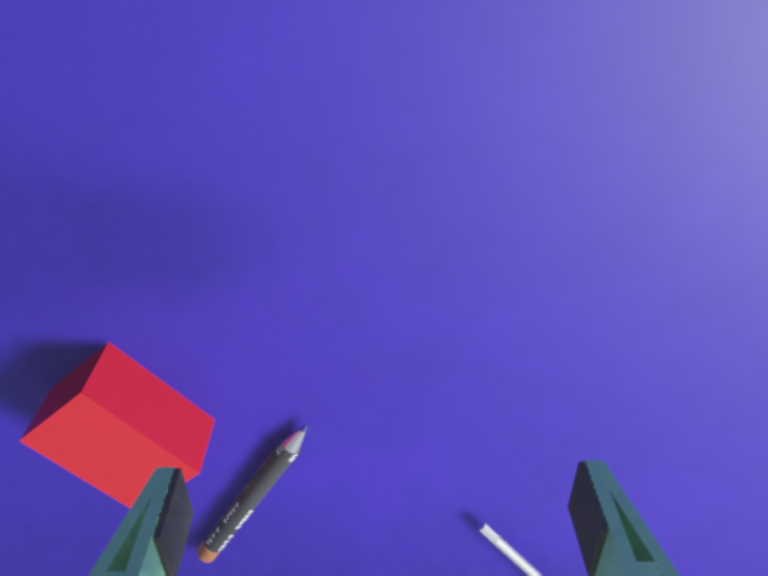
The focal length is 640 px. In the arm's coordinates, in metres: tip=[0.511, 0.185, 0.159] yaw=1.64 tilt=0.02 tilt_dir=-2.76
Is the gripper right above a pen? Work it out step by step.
Pen: pixel (252, 495)
Spot straight below the gripper: (379, 264)
Error right in the image ≈ -0.047 m
Error up in the image ≈ -0.094 m
Image right, in the arm's axes = (cos(yaw), sin(yaw)) = (cos(1.64), sin(1.64)) = (-0.069, 0.998)
Image up, in the arm's axes = (-sin(yaw), cos(yaw)) = (-0.998, -0.069)
Move = error right × image right + error up × image up = -0.047 × (-0.069, 0.998) + (-0.094) × (-0.998, -0.069) = (0.097, -0.040) m
New position = tip + move = (0.511, 0.185) + (0.097, -0.040) = (0.608, 0.145) m
Length of the move = √(0.097² + (-0.040)²) = 0.105 m
Lined up (within 0.02 m)? 0.105 ≥ 0.02, so no
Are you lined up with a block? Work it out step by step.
Block: pixel (118, 426)
Spot straight below the gripper: (379, 264)
Error right in the image ≈ -0.078 m
Error up in the image ≈ -0.042 m
Image right, in the arm's axes = (cos(yaw), sin(yaw)) = (cos(1.64), sin(1.64)) = (-0.069, 0.998)
Image up, in the arm's axes = (-sin(yaw), cos(yaw)) = (-0.998, -0.069)
Move = error right × image right + error up × image up = -0.078 × (-0.069, 0.998) + (-0.042) × (-0.998, -0.069) = (0.047, -0.075) m
New position = tip + move = (0.511, 0.185) + (0.047, -0.075) = (0.558, 0.110) m
Length of the move = √(0.047² + (-0.075)²) = 0.089 m
Lined up (within 0.02 m)? 0.089 ≥ 0.02, so no
